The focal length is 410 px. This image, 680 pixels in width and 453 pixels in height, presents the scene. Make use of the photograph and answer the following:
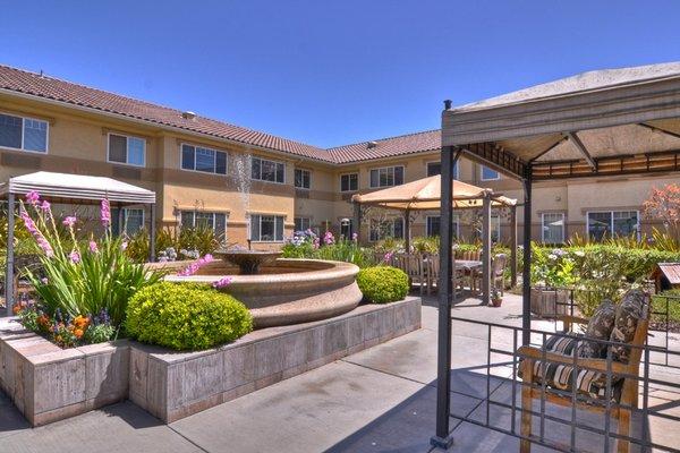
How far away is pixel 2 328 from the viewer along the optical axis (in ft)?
15.7

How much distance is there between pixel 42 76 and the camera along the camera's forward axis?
61.2ft

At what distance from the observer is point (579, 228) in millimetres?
19953

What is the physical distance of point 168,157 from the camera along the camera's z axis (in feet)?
59.0

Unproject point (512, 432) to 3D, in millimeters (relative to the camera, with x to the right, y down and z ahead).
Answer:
(1270, 1512, 3037)

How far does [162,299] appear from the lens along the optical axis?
421cm

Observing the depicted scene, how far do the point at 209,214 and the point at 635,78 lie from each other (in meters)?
19.1

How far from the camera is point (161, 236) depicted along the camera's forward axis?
48.5 ft

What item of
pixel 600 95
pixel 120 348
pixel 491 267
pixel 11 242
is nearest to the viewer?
pixel 600 95

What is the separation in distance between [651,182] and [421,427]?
777 inches

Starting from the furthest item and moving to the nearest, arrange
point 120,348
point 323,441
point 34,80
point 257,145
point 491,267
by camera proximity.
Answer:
point 257,145
point 34,80
point 491,267
point 120,348
point 323,441

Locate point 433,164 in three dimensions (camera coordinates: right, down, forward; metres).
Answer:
(5.38, -3.55, 23.78)

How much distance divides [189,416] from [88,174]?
1524 cm

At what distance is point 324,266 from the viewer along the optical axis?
24.7 ft

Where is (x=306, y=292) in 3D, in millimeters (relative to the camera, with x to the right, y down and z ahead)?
(-434, 860, 5363)

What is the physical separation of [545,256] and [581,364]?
10119 millimetres

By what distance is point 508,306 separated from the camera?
9.54 m

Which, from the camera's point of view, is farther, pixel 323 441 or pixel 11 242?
pixel 11 242

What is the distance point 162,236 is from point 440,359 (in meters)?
13.5

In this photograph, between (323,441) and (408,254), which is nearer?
(323,441)

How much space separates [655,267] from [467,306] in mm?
4765

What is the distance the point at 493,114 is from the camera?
10.2 ft

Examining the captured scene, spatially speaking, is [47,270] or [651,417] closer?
[651,417]
